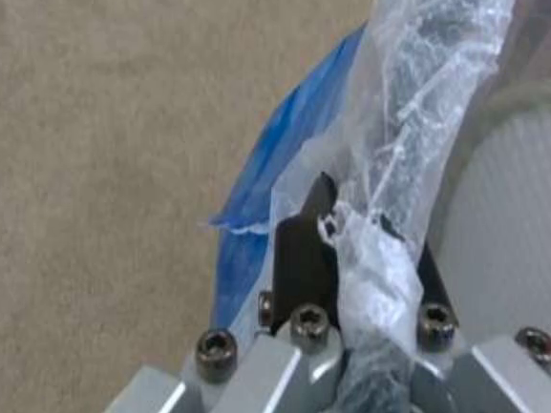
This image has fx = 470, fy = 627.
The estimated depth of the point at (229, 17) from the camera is 22 inches.
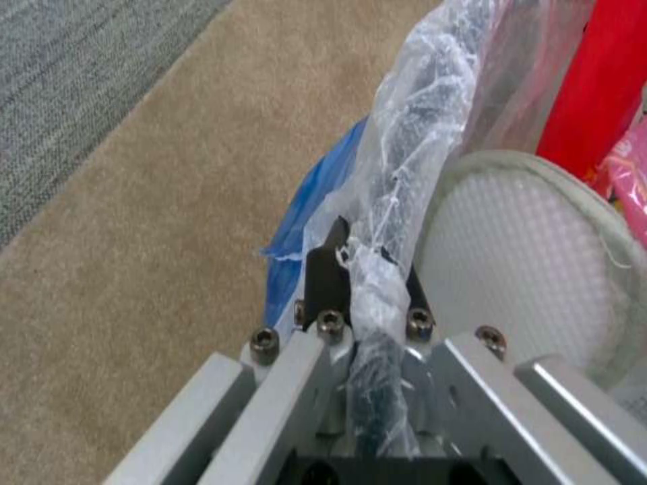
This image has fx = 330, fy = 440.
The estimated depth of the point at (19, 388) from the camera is 11 inches.
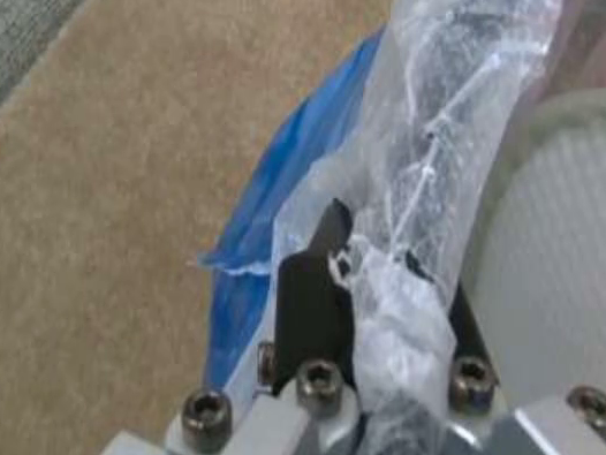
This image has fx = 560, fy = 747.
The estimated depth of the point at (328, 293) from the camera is 4 inches.
